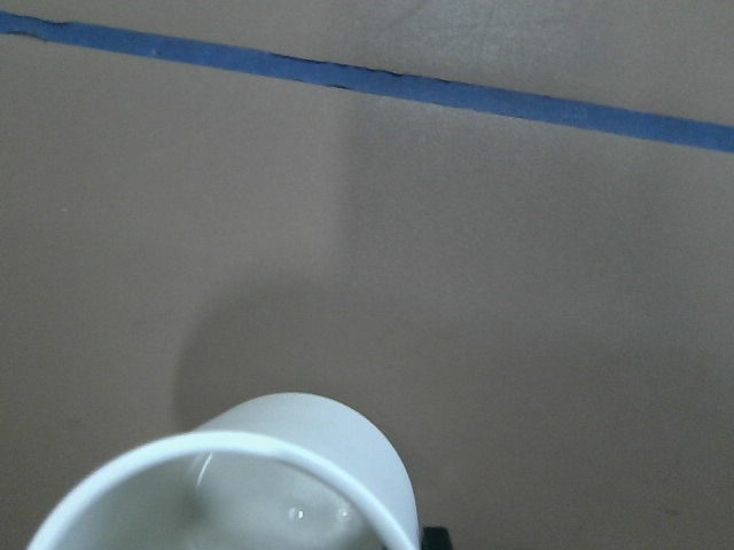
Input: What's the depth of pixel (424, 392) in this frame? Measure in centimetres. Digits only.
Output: 20.0
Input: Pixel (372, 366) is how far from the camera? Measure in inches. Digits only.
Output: 7.9
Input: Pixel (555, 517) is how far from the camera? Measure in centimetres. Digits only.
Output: 19.4
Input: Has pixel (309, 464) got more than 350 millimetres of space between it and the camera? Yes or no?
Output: no
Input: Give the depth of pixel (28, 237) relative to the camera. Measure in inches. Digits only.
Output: 8.4
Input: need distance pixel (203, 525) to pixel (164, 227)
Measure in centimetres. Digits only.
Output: 11.4
